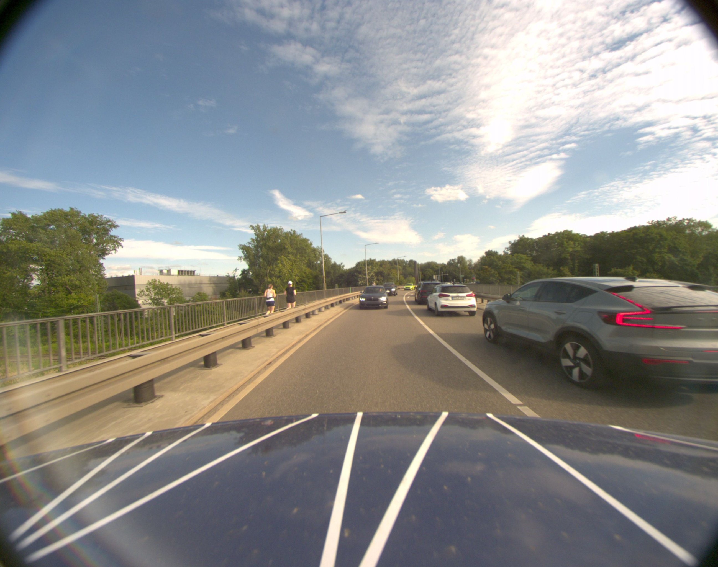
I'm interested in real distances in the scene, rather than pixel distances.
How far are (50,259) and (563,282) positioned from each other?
4966 inches

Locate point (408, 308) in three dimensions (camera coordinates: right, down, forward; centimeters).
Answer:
(303, 143, 1598)

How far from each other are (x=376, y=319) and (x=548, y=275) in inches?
3008

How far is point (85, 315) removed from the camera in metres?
59.8

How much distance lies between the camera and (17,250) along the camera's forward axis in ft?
181

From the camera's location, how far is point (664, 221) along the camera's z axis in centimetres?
7307

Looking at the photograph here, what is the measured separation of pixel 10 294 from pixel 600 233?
156263 mm

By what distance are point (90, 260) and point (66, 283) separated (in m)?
11.3

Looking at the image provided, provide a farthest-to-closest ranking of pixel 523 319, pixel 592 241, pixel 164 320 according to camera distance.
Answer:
pixel 592 241
pixel 164 320
pixel 523 319

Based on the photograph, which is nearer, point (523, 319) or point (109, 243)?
point (523, 319)

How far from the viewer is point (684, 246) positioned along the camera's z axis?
6469 cm

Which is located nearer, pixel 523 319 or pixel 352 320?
pixel 523 319

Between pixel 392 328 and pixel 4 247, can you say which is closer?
pixel 392 328

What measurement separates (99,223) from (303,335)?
10517 cm

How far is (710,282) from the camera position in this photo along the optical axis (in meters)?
56.5

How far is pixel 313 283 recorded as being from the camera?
77495mm

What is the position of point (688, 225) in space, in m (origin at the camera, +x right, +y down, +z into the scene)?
(87.69, -16.18, 67.33)

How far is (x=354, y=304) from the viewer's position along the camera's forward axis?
19498mm

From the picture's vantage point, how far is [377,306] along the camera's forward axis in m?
16.1

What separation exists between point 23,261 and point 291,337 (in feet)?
304

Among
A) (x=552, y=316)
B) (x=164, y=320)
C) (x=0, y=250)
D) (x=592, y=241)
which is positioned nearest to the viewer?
(x=552, y=316)

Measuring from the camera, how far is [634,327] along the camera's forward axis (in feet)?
9.60

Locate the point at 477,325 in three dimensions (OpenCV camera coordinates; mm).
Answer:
(4476, 1498, 9609)
